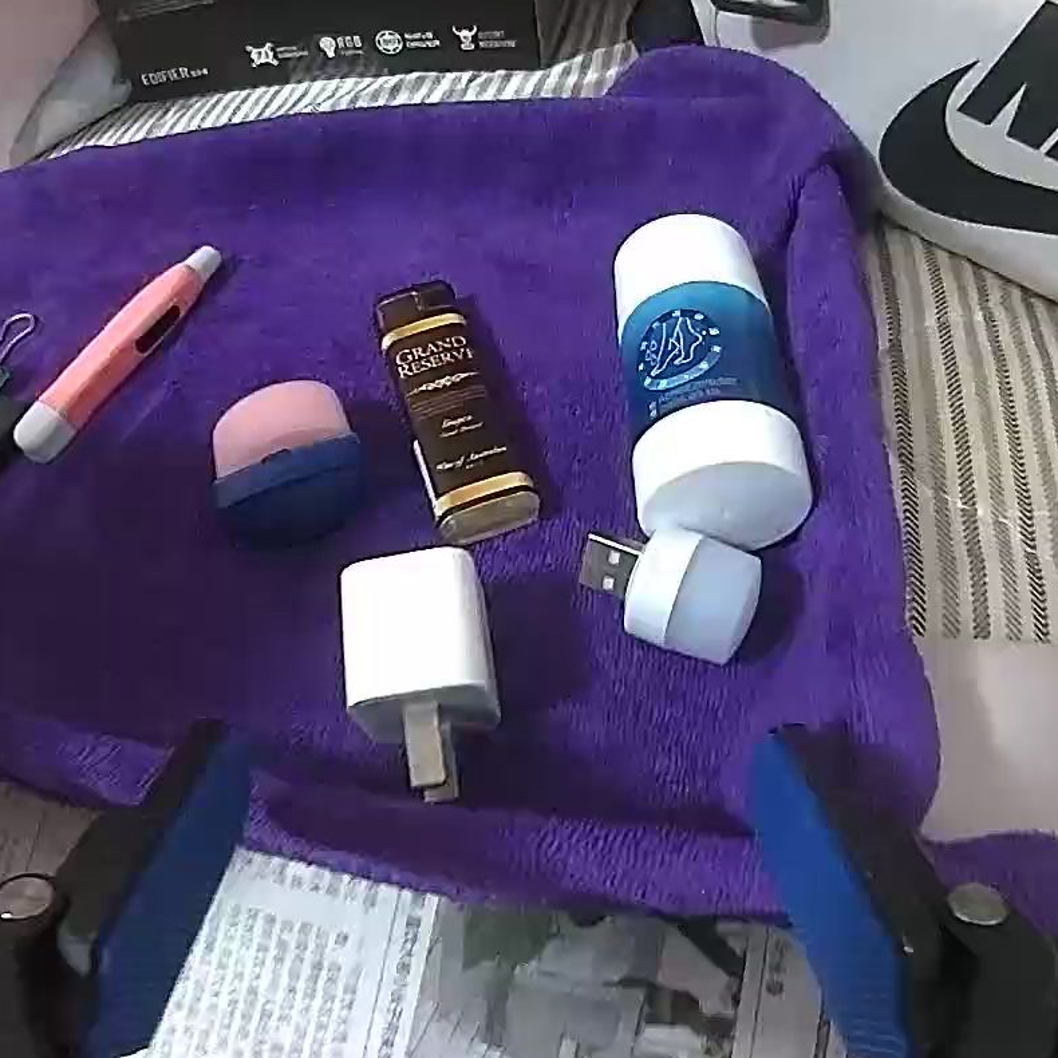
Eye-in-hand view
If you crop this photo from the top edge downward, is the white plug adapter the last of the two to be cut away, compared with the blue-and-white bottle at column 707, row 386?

yes

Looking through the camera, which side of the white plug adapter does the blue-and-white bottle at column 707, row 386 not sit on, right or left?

left

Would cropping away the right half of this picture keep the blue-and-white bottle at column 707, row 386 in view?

no

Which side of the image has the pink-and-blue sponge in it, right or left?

left

